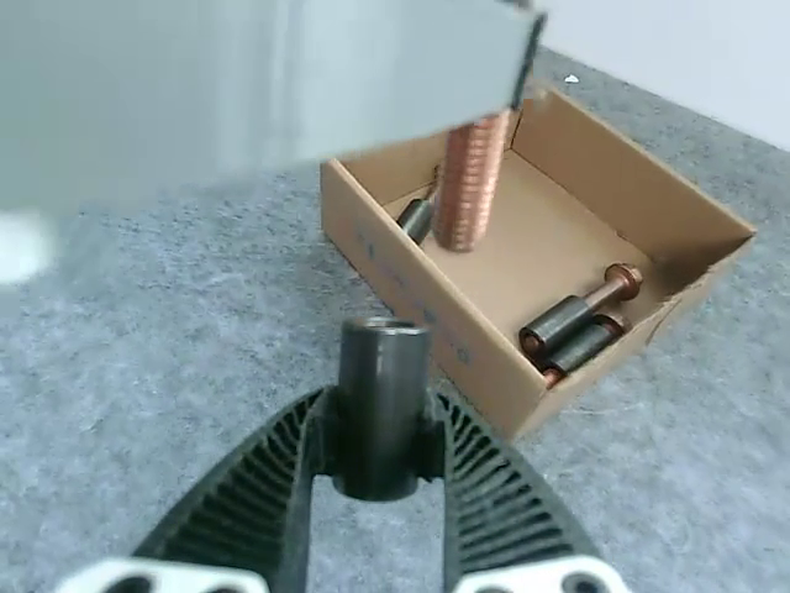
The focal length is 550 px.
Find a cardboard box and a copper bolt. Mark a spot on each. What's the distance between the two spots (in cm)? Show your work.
Cardboard box: pixel (585, 203), depth ≈ 33.2 cm
Copper bolt: pixel (621, 284), depth ≈ 28.3 cm
Offset across the image ≈ 5.0 cm
Depth offset = 33.2 - 28.3 = 4.9 cm
Straight-line distance = sqrt(offset across the image^2 + depth offset^2) = sqrt(5.0^2 + 4.9^2) = 7.0 cm
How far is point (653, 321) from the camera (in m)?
0.241
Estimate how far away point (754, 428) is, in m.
0.257
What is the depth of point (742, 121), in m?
0.402
